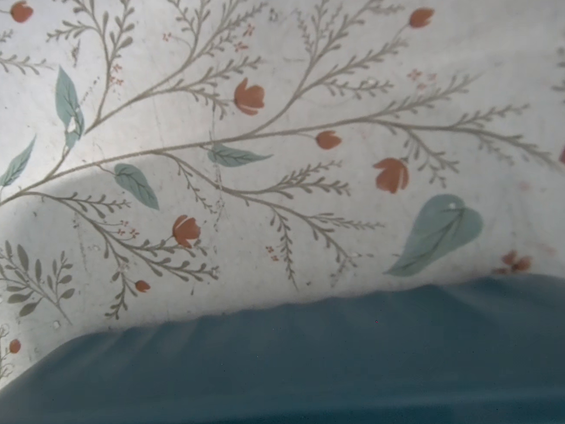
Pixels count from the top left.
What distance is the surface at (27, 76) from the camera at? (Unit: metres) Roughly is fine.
0.10 metres
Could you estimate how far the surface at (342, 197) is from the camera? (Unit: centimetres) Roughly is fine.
11 centimetres
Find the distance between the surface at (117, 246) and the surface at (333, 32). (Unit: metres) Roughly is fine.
0.11 metres
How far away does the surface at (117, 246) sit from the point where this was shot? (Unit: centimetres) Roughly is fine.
11 centimetres
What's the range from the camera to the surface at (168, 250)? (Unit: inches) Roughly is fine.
4 inches
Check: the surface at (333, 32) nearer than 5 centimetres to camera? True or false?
false
